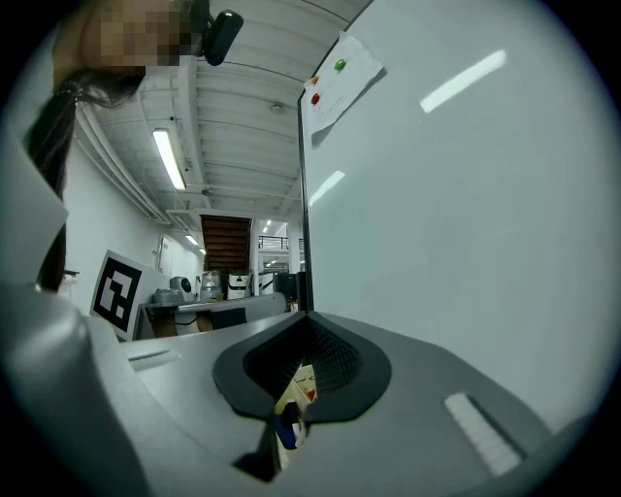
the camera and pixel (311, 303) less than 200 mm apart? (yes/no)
No.
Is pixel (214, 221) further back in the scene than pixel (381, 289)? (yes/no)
Yes.
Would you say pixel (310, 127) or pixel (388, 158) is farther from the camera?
That's pixel (310, 127).
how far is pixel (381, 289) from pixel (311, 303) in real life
~140 mm
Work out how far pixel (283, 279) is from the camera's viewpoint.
About 2542 mm from the camera.
